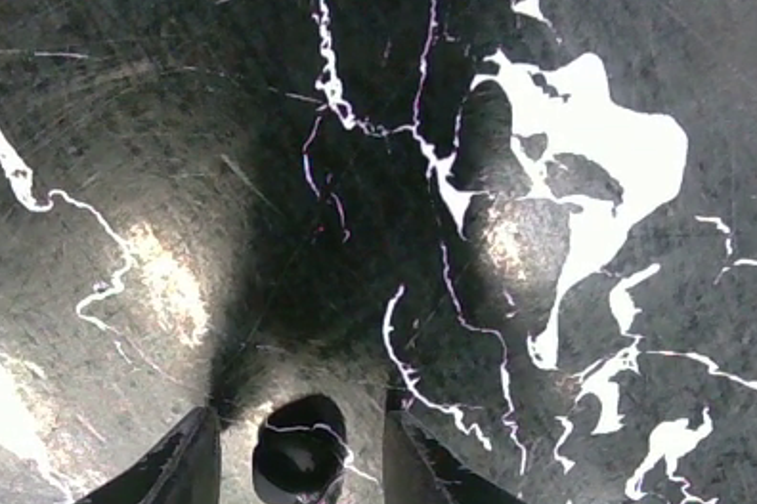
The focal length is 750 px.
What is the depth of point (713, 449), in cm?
14.9
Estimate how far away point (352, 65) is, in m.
0.122
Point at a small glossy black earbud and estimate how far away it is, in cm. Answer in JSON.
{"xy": [301, 441], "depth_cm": 14.9}
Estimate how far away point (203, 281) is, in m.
0.141
